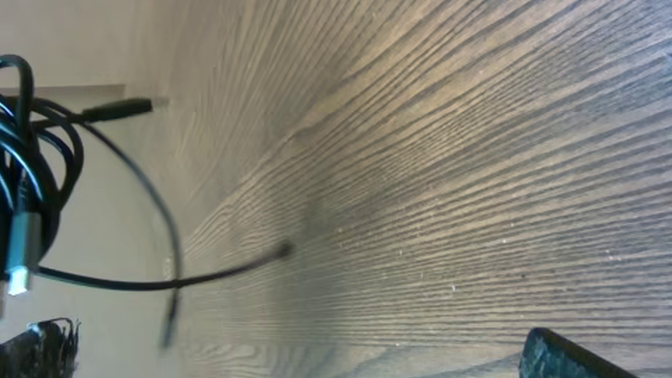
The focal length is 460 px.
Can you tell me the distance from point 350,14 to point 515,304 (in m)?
0.175

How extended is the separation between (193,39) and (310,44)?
0.255 m

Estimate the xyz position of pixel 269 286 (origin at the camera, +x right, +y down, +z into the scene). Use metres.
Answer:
(-0.064, 0.093, 0.435)

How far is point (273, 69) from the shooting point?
0.349 m

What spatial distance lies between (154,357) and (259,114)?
677 mm

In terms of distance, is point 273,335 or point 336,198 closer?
point 336,198

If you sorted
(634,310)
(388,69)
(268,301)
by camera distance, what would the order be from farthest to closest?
1. (268,301)
2. (388,69)
3. (634,310)

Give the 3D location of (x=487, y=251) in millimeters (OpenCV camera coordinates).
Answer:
(68, 28, 210)

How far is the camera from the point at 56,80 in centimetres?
83.0

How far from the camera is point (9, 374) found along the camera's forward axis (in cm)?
7.0

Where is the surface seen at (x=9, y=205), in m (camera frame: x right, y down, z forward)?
(-0.135, 0.007, 0.177)

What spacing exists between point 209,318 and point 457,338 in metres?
0.497

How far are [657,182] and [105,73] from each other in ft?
3.045

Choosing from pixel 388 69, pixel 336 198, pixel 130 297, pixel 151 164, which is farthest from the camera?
pixel 130 297

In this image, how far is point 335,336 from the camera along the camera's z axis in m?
0.344

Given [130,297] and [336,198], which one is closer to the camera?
[336,198]

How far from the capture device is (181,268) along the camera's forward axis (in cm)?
75.4

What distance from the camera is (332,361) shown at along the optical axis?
1.160 ft

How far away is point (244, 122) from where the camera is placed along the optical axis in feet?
1.363

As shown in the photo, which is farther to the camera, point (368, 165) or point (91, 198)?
point (91, 198)

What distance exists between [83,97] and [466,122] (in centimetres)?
93.0

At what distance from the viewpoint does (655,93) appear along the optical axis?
0.478ft

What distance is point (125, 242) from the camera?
0.894 m
